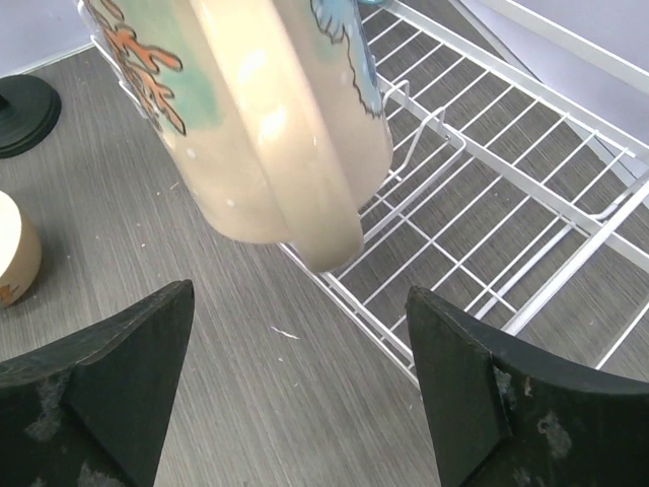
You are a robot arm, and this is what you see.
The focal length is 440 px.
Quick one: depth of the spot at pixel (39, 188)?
43.6 cm
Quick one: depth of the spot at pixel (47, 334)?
37.1 cm
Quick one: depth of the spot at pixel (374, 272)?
37.4 cm
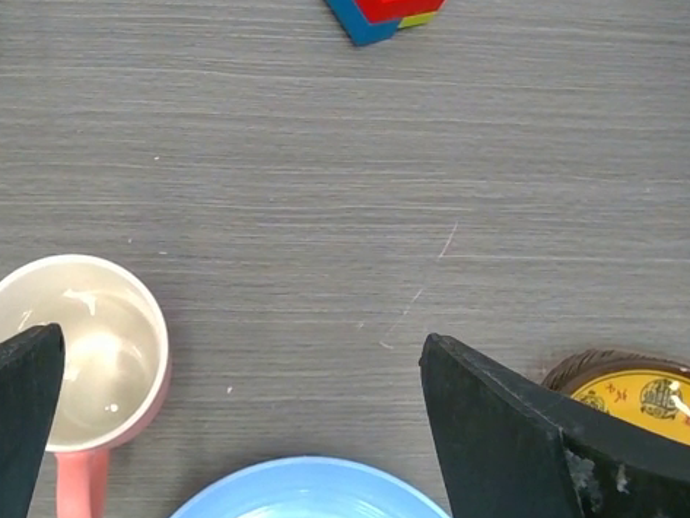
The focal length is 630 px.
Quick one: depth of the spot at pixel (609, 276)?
42.5 cm
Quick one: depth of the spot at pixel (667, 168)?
46.4 cm
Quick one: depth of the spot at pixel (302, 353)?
36.7 cm
